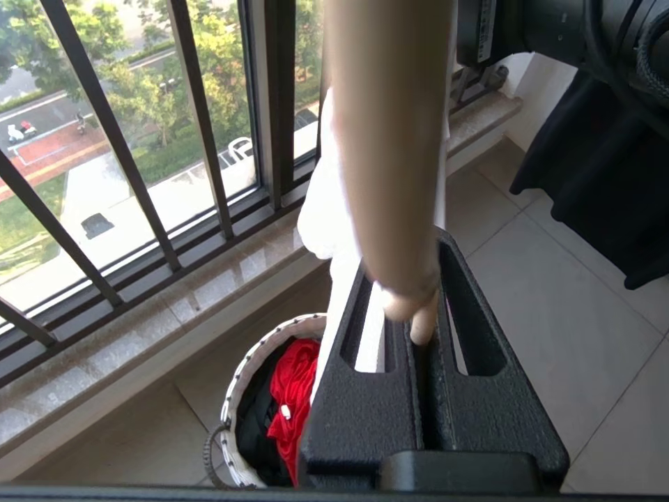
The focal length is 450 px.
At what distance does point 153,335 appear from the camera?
0.785 meters

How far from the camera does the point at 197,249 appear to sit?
2.655ft

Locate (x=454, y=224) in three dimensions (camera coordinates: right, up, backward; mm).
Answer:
(322, 70, -1189)

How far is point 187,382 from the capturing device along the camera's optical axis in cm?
93.6

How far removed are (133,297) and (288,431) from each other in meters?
0.329

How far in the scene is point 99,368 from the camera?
750mm

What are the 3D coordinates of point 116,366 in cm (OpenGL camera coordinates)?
(-35.0, -18.7, -75.6)

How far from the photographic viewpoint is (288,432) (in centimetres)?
70.5

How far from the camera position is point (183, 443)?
35.29 inches

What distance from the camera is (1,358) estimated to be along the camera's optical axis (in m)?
0.689

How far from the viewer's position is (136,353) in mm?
768
